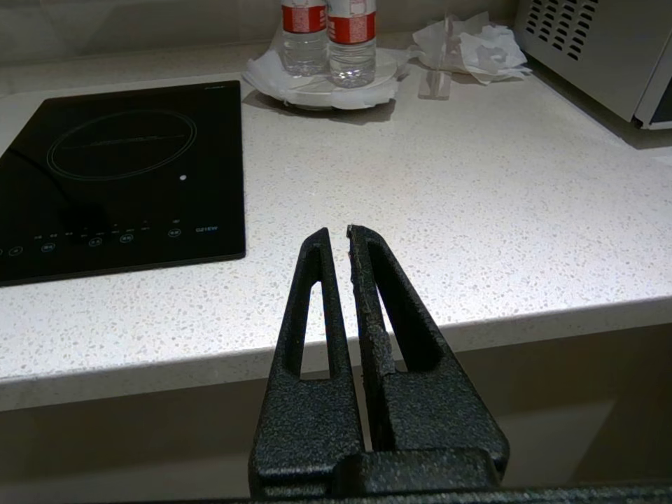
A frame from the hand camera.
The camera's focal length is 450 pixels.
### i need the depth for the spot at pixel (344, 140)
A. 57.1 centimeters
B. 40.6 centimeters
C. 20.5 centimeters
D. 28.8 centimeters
A.

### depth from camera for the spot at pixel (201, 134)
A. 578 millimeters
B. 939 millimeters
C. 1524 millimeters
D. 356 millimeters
A.

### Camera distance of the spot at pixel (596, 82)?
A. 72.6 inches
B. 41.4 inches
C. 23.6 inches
C.

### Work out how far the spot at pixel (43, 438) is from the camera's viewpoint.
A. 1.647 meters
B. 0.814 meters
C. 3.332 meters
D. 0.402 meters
D.

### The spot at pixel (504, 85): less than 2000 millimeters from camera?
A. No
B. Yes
B.

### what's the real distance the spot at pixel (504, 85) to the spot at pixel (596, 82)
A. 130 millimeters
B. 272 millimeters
A.

